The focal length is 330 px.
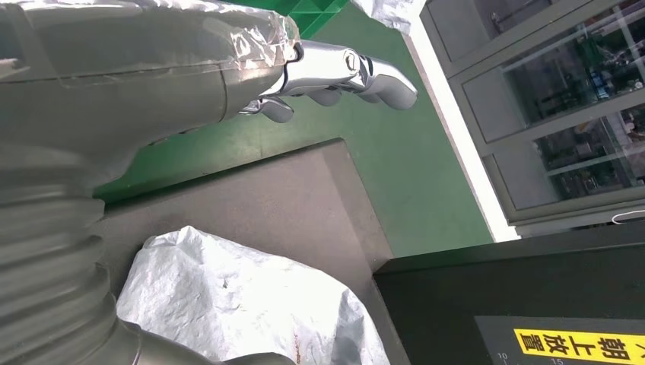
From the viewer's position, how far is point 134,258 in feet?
0.64
